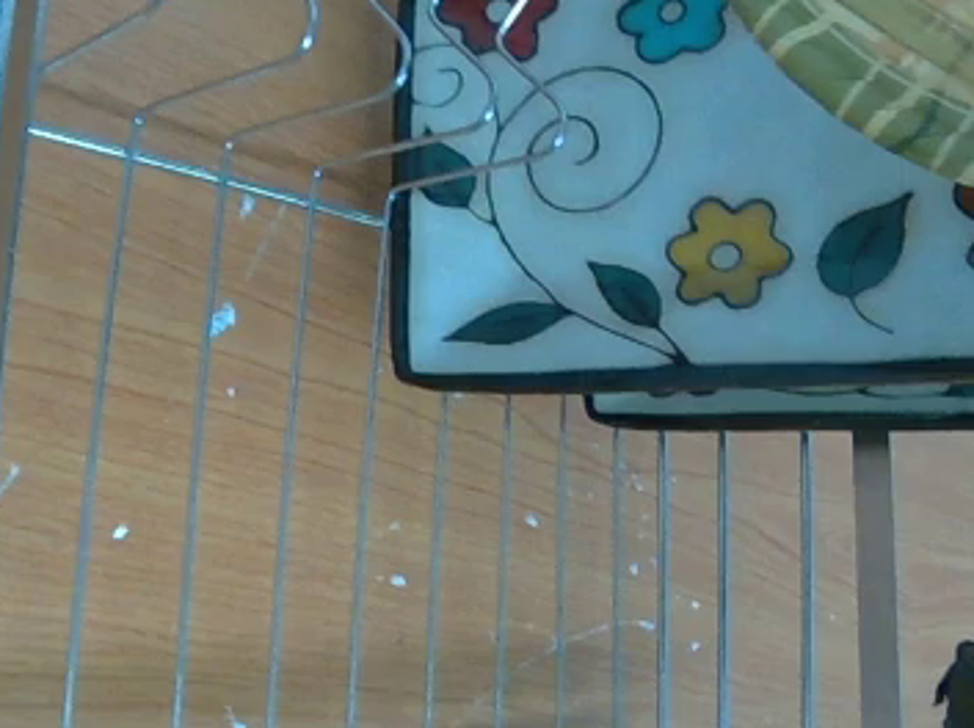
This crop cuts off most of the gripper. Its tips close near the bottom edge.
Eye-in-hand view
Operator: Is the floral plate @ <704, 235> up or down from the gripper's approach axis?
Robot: down
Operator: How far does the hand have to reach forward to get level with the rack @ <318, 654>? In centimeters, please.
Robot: 19.3 centimeters
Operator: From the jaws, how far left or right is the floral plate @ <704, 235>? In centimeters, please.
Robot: 7.6 centimeters to the right
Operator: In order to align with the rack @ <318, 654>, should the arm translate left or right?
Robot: left
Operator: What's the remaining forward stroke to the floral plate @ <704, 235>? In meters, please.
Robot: 0.216 meters
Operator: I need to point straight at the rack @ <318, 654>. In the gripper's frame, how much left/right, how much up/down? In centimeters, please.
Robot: 3.7 centimeters to the left; 17.5 centimeters down
